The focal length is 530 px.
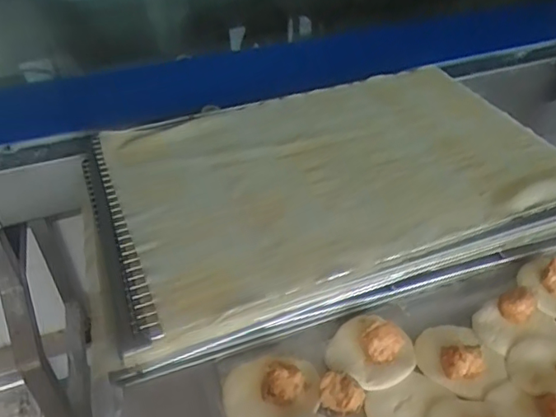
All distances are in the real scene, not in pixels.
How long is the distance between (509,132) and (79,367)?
1251 millimetres

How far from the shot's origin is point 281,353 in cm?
59.0

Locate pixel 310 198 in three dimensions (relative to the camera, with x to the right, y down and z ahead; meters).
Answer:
(0.040, -0.013, 0.643)

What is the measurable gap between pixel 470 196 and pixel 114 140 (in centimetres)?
51.7

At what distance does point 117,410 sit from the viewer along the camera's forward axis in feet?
4.460

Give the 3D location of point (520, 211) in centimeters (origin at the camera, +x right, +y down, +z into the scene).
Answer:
(29.2, 0.3, 61.9)

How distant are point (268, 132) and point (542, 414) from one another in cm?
50.1

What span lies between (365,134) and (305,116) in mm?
99

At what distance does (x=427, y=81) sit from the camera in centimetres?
87.4

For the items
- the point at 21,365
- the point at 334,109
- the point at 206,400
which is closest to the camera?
the point at 334,109

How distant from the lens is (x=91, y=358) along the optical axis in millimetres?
1460

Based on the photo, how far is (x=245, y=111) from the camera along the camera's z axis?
0.835 metres

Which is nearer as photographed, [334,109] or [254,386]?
[254,386]

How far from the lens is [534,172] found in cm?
66.1

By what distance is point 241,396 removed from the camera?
0.525 m

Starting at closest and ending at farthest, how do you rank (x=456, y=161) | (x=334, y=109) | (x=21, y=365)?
(x=456, y=161)
(x=334, y=109)
(x=21, y=365)

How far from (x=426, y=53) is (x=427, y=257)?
854mm

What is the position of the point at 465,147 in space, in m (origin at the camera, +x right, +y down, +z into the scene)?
(0.254, -0.082, 0.704)

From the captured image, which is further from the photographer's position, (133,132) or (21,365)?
(21,365)

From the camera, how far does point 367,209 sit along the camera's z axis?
64.5cm

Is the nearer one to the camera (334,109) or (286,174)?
(286,174)

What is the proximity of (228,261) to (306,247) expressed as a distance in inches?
3.41

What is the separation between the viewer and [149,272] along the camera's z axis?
0.579 metres
